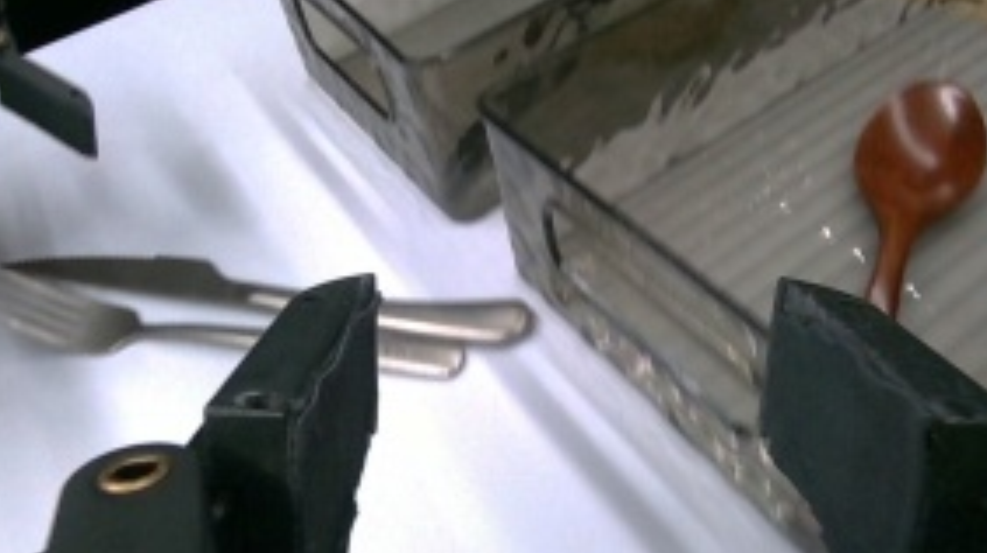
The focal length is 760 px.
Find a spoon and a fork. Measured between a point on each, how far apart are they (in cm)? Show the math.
Spoon: at (922, 141), depth ≈ 26.2 cm
Fork: at (57, 316), depth ≈ 30.4 cm
Offset across the image ≈ 32.9 cm
Depth offset = 30.4 - 26.2 = 4.2 cm
Distance = √(offset across the image² + depth offset²) = √(32.9² + 4.2²) = 33.2 cm
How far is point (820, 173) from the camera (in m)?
0.288
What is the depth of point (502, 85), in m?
0.230
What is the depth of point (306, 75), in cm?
39.4
